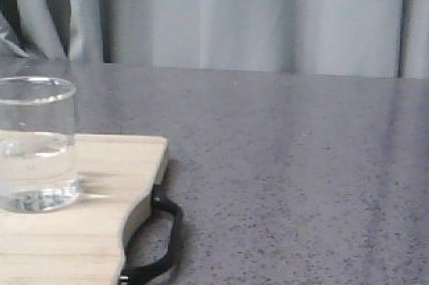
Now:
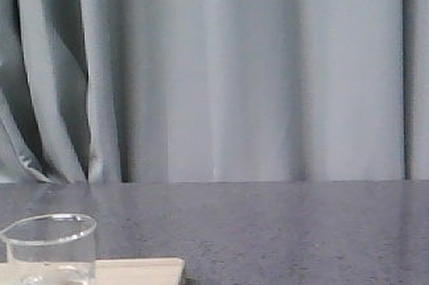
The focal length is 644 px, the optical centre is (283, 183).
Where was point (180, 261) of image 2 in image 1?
[162, 140]
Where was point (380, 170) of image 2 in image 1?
[372, 67]
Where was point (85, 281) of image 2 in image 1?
[63, 148]
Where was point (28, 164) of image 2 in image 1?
[5, 36]
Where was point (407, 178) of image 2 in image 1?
[399, 76]
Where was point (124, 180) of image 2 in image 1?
[106, 60]
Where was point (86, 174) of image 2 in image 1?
[66, 51]
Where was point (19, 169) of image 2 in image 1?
out of view
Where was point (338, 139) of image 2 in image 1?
[332, 31]
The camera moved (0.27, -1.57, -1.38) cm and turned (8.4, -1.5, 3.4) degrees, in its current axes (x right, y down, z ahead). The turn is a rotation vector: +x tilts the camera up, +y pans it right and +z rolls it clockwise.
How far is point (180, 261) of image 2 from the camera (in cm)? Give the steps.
Match in image 1: (162, 140)
Lens distortion: small
Corrected for the turn = (162, 140) rotated by (-8.4, 1.5, -3.4) degrees = (180, 241)
Parallax in y = 241 - 261 = -20 px
Pixels from centre = 241 - 183 = 58 px
Depth = (focal length × move down - pixels from centre × move ahead) / parallax = (644 × (-1.57) - 58 × (-1.38)) / (-20) = (-1011.08 - (-80.04)) / (-20) = -931.04 / (-20) = 46.6 cm
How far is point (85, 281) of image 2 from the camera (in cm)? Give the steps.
Match in image 1: (63, 148)
Lens distortion: small
Corrected for the turn = (63, 148) rotated by (-8.4, 1.5, -3.4) degrees = (82, 255)
Parallax in y = 255 - 281 = -26 px
Pixels from centre = 255 - 183 = 72 px
Depth = (focal length × move down - pixels from centre × move ahead) / parallax = (644 × (-1.57) - 72 × (-1.38)) / (-26) = (-1011.08 - (-99.36)) / (-26) = -911.72 / (-26) = 35.1 cm
